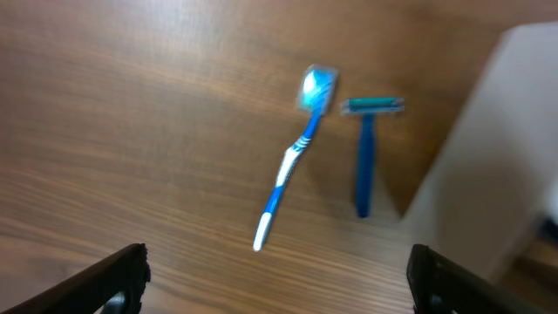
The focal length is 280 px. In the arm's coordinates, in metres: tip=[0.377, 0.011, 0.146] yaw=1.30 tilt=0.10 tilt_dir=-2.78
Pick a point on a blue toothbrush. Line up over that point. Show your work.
Blue toothbrush: at (318, 82)
Spot straight below the gripper: (289, 128)
Gap right in the picture ≈ 0.022 m
Gap up in the picture ≈ 0.039 m
Picture right, in the arm's axes = (cos(yaw), sin(yaw)) = (cos(1.30), sin(1.30)) = (0.267, 0.964)
Picture up, in the arm's axes = (-sin(yaw), cos(yaw)) = (-0.964, 0.267)
Move = gap right × picture right + gap up × picture up = 0.022 × (0.267, 0.964) + 0.039 × (-0.964, 0.267) = (-0.032, 0.032) m
New position = tip + move = (0.377, 0.011) + (-0.032, 0.032) = (0.345, 0.043) m
Length of the move = √((-0.032)² + 0.032²) = 0.045 m
Lined up already (within 0.02 m)? 0.045 ≥ 0.02, so no
